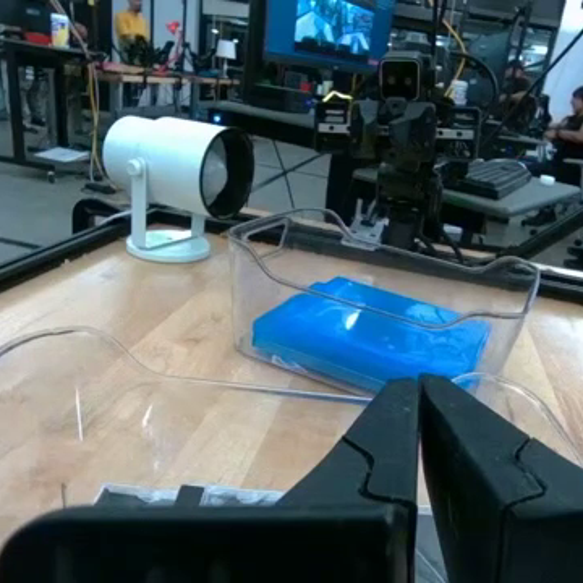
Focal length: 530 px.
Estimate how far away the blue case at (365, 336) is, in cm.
47.4
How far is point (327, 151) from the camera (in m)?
0.597
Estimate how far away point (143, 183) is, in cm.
61.3
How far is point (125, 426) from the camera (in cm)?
36.6
